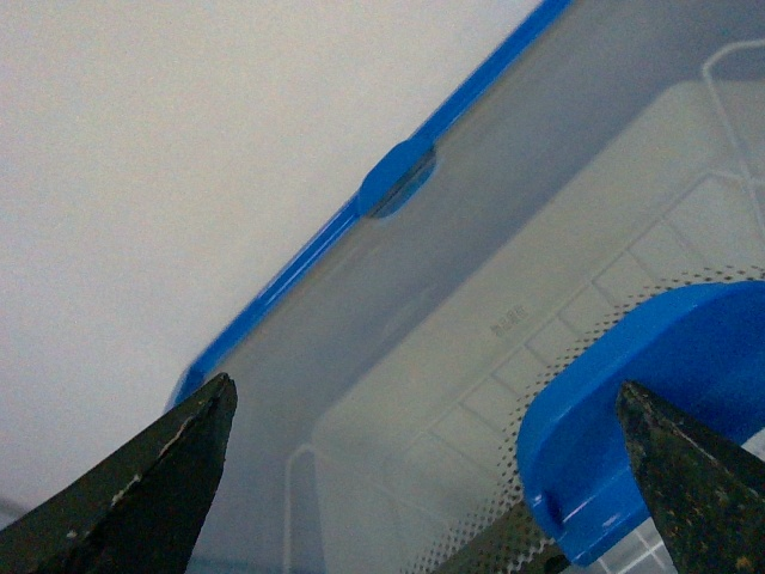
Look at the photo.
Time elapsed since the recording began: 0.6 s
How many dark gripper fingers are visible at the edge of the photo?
There are two dark gripper fingers visible.
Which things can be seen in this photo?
The photo shows a translucent container with a blue rim, a curved blue object, part of a dark object below it, a pale background surface and two dark gripper fingers.
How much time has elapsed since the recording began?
0.6 seconds
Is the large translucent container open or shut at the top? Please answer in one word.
Open
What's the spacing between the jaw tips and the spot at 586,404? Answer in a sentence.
It measures 1.3 inches.
